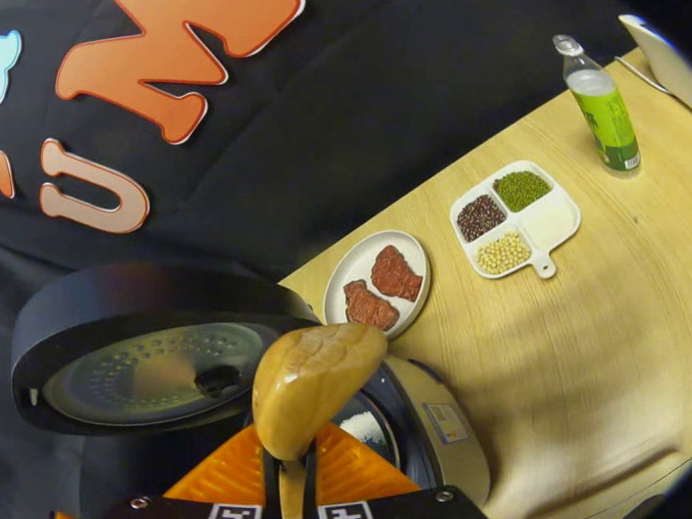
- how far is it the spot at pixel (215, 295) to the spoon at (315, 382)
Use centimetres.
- Roughly 7.4 centimetres in a straight line.
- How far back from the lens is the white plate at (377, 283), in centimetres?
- Roughly 51.5 centimetres.
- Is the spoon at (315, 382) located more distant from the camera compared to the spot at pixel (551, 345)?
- no
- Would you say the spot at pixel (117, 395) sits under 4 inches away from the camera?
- no
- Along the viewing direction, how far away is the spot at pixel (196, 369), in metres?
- Depth: 0.207 metres.
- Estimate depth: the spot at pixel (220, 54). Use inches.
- About 14.2 inches.
